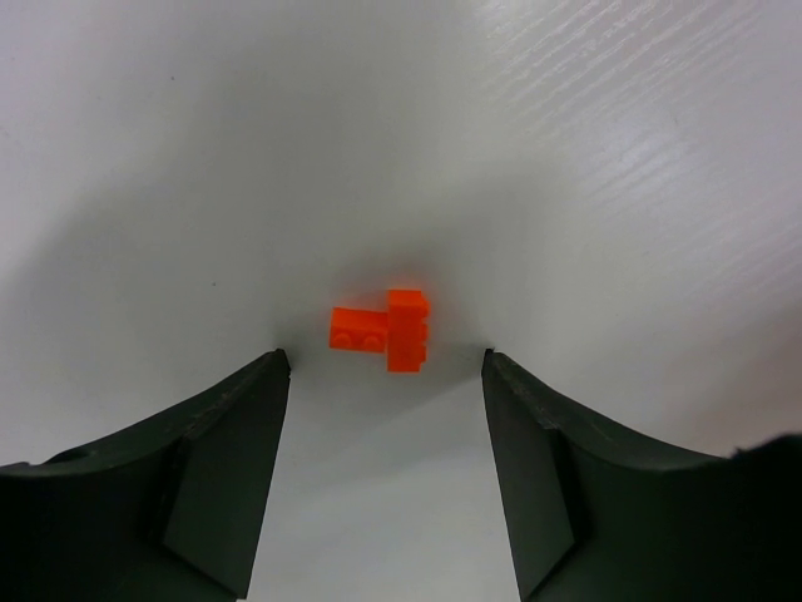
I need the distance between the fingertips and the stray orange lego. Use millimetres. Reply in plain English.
The stray orange lego lies roughly 16 millimeters from the fingertips.
